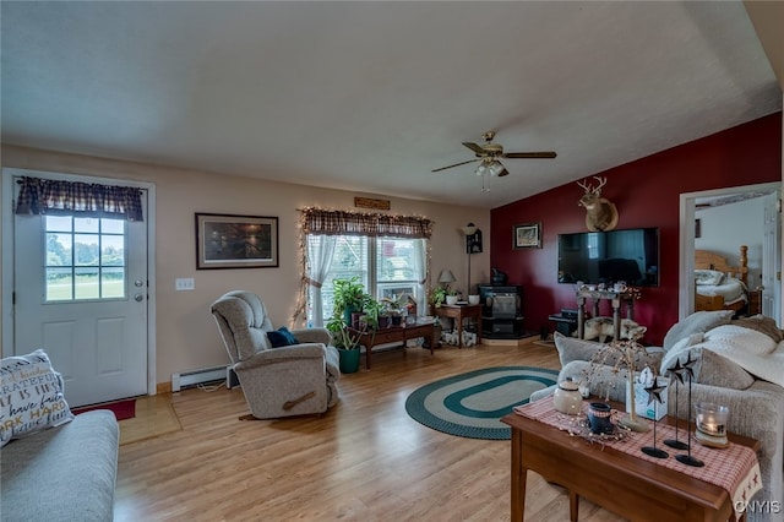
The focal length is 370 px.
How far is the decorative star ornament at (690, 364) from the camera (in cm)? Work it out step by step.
Edge pixels: (693, 353), (687, 381)
True size ~ 13.4 cm
Size in the image = sqrt((693 - 687)**2 + (381 - 353)**2) = 29 px
Distance = focal length * true size / size in the image = 370 * 13.4 / 29 = 171.0 cm
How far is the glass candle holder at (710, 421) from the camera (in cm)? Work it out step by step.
Edge pixels: (711, 402), (711, 436)
True size ~ 13.0 cm
Size in the image = 436 - 402 = 34 px
Distance = focal length * true size / size in the image = 370 * 13.0 / 34 = 141.5 cm
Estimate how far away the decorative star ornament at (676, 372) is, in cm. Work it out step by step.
Edge pixels: (677, 359), (683, 381)
True size ~ 9.1 cm
Size in the image = sqrt((683 - 677)**2 + (381 - 359)**2) = 23 px
Distance = focal length * true size / size in the image = 370 * 9.1 / 23 = 146.4 cm
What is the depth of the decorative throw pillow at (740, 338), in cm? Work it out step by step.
Edge pixels: (706, 332), (776, 347)
True size ~ 37.3 cm
Size in the image = sqrt((776 - 706)**2 + (347 - 332)**2) = 72 px
Distance = focal length * true size / size in the image = 370 * 37.3 / 72 = 191.7 cm
